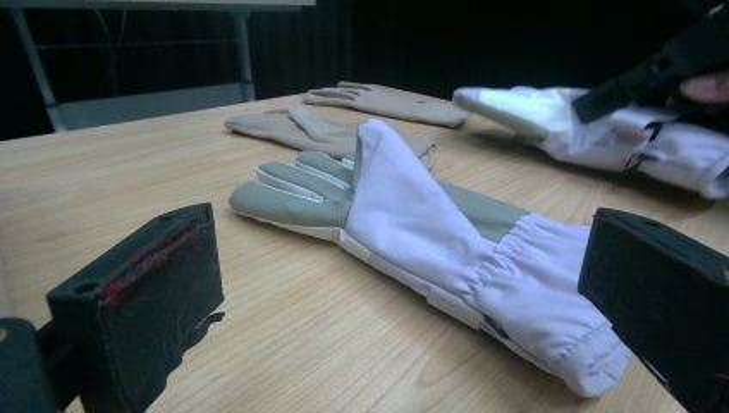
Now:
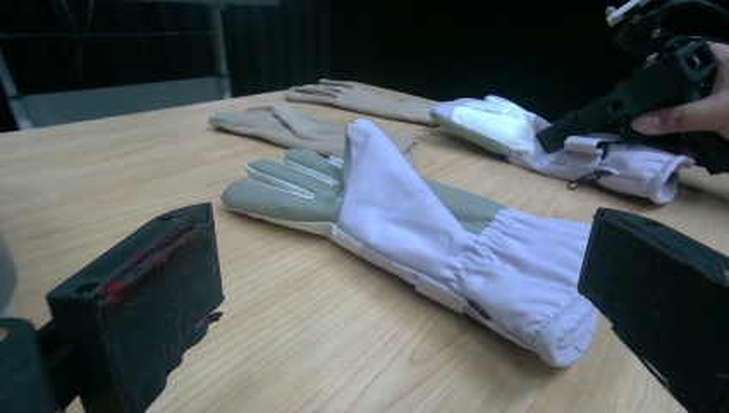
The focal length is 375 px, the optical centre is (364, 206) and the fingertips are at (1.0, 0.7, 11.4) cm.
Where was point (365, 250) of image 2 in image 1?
[374, 257]
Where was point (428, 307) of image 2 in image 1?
[441, 321]
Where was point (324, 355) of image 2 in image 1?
[324, 372]
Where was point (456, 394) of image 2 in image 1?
out of view
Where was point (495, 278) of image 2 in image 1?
[514, 292]
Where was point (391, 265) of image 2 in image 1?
[401, 275]
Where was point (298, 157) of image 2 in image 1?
[309, 159]
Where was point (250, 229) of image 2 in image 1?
[256, 234]
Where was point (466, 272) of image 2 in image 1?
[483, 284]
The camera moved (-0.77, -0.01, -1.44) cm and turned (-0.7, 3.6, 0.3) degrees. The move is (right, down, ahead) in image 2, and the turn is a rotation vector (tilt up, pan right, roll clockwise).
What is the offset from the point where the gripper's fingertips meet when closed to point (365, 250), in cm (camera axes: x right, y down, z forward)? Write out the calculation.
In image 1: (374, 257)
Lens distortion: small
With the camera's turn undone = (374, 257) rotated by (0.7, -3.6, -0.3) degrees = (351, 252)
Parallax in x = 351 − 365 = -14 px
Pixels from centre = 351 − 364 = -13 px
Depth = (focal length × move right − pixels from centre × move ahead) ÷ parallax = (375 × (-0.77) − (-13) × (-1.44)) ÷ (-14) = (-288.75 − 18.72) ÷ (-14) = -307.47 ÷ (-14) = 22.0 cm
Right of the camera = (x − centre x) × depth ÷ focal length = (365 − 364) × 22.0 ÷ 375 = 0.1 cm
Down from the camera = (y − centre y) × depth ÷ focal length = (250 − 206) × 22.0 ÷ 375 = 2.6 cm
Offset = (right, down, depth) − fingertips = (0.1, 2.6, 22.0) − (1.0, 0.7, 11.4) = (-0.9, 1.9, 10.6) cm
Between the fingers? no
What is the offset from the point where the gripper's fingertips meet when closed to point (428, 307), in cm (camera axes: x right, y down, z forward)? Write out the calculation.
In image 1: (441, 321)
Lens distortion: small
With the camera's turn undone = (441, 321) rotated by (0.7, -3.6, -0.3) degrees = (417, 314)
Parallax in x = 417 − 428 = -11 px
Pixels from centre = 417 − 364 = 53 px
Depth = (focal length × move right − pixels from centre × move ahead) ÷ parallax = (375 × (-0.77) − 53 × (-1.44)) ÷ (-11) = (-288.75 − (-76.32)) ÷ (-11) = -212.43 ÷ (-11) = 19.3 cm
Right of the camera = (x − centre x) × depth ÷ focal length = (428 − 364) × 19.3 ÷ 375 = 3.3 cm
Down from the camera = (y − centre y) × depth ÷ focal length = (307 − 206) × 19.3 ÷ 375 = 5.2 cm
Offset = (right, down, depth) − fingertips = (3.3, 5.2, 19.3) − (1.0, 0.7, 11.4) = (2.3, 4.5, 7.9) cm
Between the fingers? no
